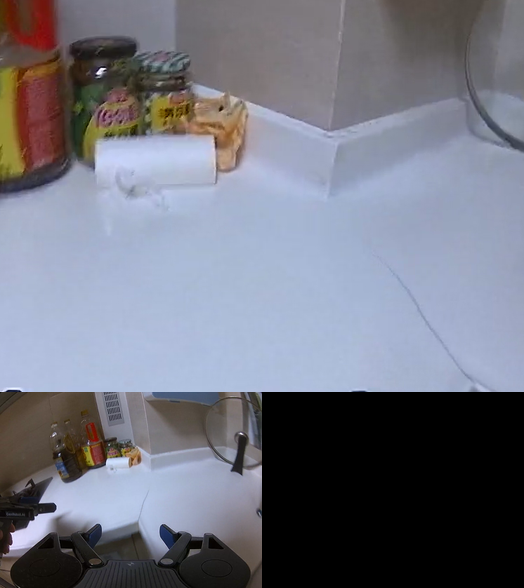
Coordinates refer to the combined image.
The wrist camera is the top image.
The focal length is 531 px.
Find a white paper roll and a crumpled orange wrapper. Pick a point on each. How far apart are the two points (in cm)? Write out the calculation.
White paper roll: pixel (155, 161), depth ≈ 45.0 cm
Crumpled orange wrapper: pixel (223, 124), depth ≈ 47.1 cm
Offset in the image plane ≈ 7.2 cm
Depth offset = 47.1 - 45.0 = 2.1 cm
Straight-line distance = √(offset in the image plane² + depth offset²) = √(7.2² + 2.1²) = 7.5 cm
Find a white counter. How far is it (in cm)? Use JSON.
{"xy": [203, 303], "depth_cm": 33.9}
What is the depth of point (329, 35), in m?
0.402
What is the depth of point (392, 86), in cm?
47.9
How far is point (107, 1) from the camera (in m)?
0.482
